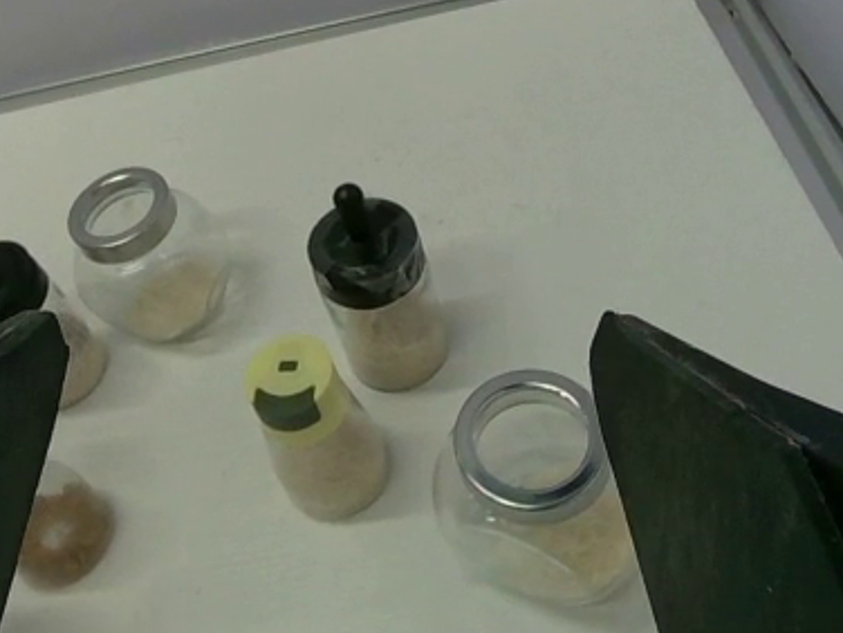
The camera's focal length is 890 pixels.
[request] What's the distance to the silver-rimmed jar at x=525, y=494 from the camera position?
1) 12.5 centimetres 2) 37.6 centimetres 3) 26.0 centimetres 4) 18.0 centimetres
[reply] 2
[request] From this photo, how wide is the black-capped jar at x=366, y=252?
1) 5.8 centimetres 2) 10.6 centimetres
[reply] 1
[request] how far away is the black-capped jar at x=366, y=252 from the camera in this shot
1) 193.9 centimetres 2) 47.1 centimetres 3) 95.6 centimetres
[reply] 2
